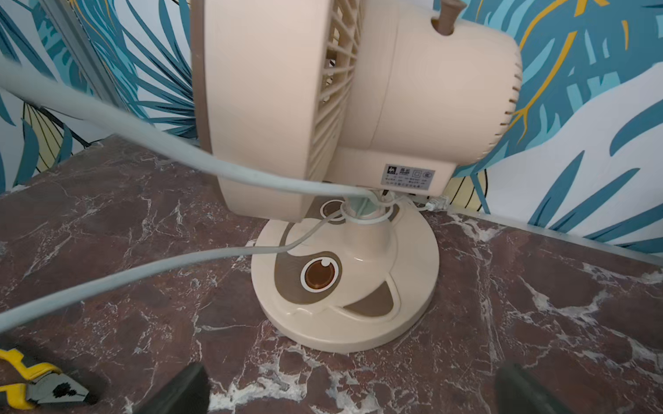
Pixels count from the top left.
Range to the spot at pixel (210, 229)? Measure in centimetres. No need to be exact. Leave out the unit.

42

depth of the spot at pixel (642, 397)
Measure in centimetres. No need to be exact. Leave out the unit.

23

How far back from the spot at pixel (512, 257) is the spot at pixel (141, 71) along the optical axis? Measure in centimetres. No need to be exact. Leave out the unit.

25

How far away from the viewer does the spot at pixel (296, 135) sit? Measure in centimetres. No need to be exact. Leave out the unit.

13

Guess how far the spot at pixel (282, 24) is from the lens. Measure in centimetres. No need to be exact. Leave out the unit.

11

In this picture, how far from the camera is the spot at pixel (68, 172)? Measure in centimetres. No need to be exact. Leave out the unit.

56

